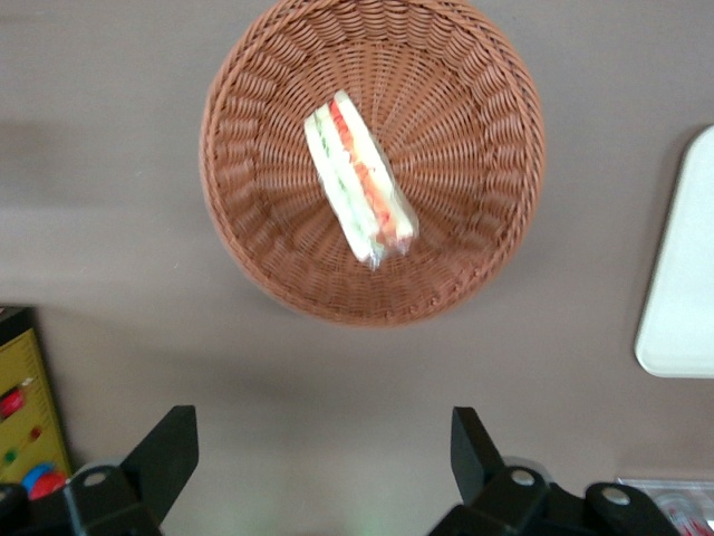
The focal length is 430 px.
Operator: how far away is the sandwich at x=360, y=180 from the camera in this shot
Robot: 13 in
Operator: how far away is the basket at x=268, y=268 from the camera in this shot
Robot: 16 in
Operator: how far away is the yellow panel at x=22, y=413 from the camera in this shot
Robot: 19 in
